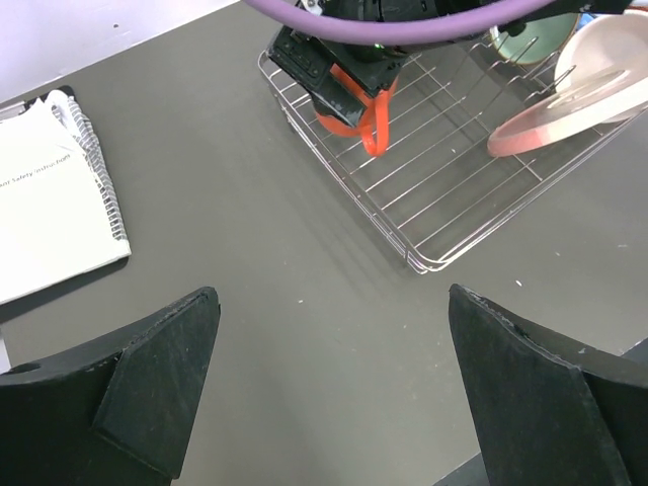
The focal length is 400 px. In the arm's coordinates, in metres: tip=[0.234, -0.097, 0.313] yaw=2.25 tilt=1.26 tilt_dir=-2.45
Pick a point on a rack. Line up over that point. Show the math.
Rack: at (435, 194)
Going straight down, the gripper lands at: (344, 368)
Gap right in the image ≈ 0.117 m
Gap up in the image ≈ 0.207 m
Image right, in the arm's axes = (cos(yaw), sin(yaw)) = (cos(2.25), sin(2.25)) = (-0.628, 0.778)
Image up, in the arm's axes = (-sin(yaw), cos(yaw)) = (-0.778, -0.628)
Move = gap right * image right + gap up * image up = 0.117 * (-0.628, 0.778) + 0.207 * (-0.778, -0.628) = (-0.235, -0.039) m
Target = tip + move = (0.234, -0.097) + (-0.235, -0.039) = (-0.001, -0.136) m
Length of the move = sqrt((-0.235)^2 + (-0.039)^2) = 0.238 m
Lined up to begin with (within 0.02 m)? 0.238 >= 0.02, so no
